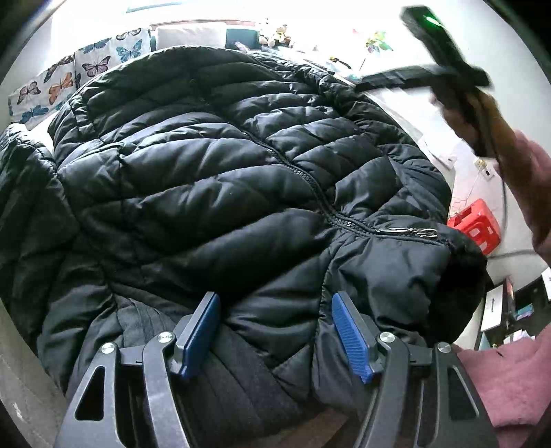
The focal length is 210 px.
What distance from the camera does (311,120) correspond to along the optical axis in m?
0.255

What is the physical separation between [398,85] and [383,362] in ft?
0.931

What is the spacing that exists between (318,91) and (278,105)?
112 mm

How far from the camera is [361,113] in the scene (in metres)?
0.271

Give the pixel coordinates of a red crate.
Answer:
(476,228)

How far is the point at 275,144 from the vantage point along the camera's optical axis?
21.5 centimetres

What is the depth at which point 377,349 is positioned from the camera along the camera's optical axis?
0.069 meters

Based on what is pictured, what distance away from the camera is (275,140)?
217 mm

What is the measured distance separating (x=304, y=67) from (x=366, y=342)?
454mm

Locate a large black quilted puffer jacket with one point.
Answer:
(214, 179)

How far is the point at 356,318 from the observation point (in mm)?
88

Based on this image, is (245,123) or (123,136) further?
(245,123)

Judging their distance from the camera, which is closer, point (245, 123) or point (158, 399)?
point (158, 399)

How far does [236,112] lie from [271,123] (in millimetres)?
55

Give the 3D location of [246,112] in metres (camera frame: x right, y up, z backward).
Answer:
(-0.039, 0.167, -0.245)

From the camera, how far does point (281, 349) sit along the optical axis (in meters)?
0.115

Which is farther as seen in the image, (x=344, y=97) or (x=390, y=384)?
(x=344, y=97)

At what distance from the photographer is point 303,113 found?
257mm

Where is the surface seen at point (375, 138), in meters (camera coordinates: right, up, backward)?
(0.140, 0.141, -0.251)
